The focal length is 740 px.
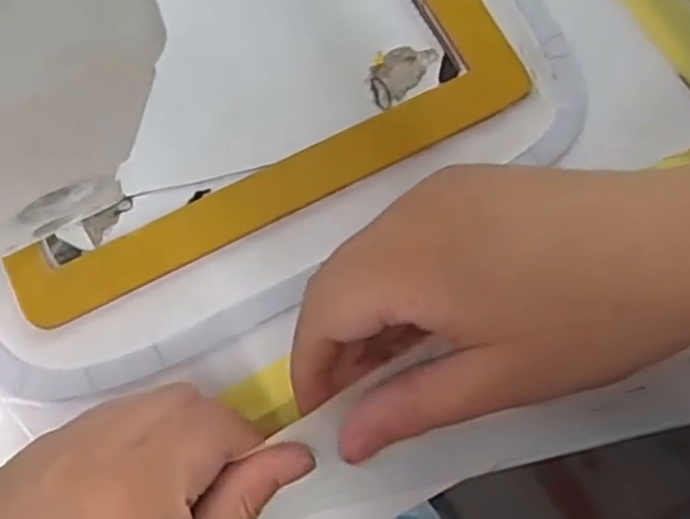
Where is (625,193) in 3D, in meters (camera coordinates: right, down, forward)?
(0.080, -0.021, 0.232)

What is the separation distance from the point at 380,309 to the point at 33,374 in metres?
0.131

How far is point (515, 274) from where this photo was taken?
0.217 m

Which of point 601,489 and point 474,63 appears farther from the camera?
point 601,489

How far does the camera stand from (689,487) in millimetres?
530

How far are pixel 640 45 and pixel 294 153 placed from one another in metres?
0.151

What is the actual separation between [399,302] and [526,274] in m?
0.035

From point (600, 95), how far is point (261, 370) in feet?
0.567

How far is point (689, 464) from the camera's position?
0.529 metres

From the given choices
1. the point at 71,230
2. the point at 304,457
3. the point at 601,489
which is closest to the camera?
the point at 304,457

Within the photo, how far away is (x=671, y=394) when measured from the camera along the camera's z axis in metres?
0.293

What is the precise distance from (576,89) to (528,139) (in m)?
0.031

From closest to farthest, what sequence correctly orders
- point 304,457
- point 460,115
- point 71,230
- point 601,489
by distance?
point 304,457
point 71,230
point 460,115
point 601,489

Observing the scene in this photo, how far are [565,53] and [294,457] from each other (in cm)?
19.3

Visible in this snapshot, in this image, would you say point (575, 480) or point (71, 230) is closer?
point (71, 230)

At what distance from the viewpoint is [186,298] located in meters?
0.273

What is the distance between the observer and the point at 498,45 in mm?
308

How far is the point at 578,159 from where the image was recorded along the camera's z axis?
305 millimetres

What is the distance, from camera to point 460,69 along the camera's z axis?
1.006 ft

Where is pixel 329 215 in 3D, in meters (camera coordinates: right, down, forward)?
(-0.007, -0.017, 0.283)

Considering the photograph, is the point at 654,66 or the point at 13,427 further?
the point at 654,66

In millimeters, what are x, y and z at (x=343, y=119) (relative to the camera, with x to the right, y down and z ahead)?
(-1, -56, 294)

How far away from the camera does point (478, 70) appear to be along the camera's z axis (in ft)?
1.003
